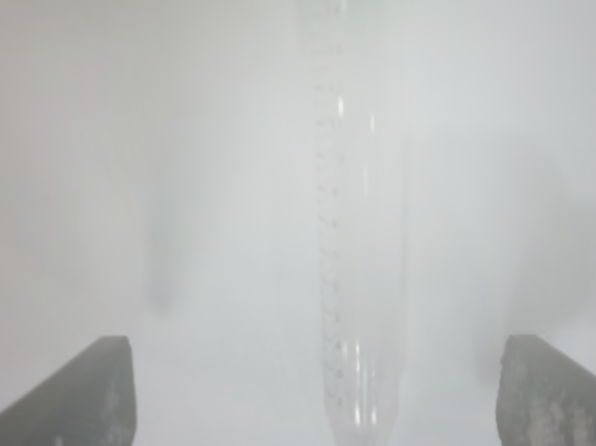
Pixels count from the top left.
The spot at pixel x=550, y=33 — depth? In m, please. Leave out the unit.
0.112
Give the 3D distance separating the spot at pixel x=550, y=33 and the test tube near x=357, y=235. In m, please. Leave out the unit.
0.053
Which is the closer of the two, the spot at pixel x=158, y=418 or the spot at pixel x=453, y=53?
spot at pixel x=453, y=53
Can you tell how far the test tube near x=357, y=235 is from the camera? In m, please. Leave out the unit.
0.124
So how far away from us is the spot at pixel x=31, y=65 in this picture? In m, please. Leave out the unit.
0.124
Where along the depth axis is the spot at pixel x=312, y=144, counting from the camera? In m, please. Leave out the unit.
0.121
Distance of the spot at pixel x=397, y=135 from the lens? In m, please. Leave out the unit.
0.119
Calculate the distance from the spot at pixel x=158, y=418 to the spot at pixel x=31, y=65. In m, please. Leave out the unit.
0.083
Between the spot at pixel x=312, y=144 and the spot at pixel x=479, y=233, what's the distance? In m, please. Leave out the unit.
0.038
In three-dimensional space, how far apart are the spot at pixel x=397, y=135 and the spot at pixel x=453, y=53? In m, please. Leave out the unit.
0.018
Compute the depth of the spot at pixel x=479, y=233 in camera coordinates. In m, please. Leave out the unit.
0.121
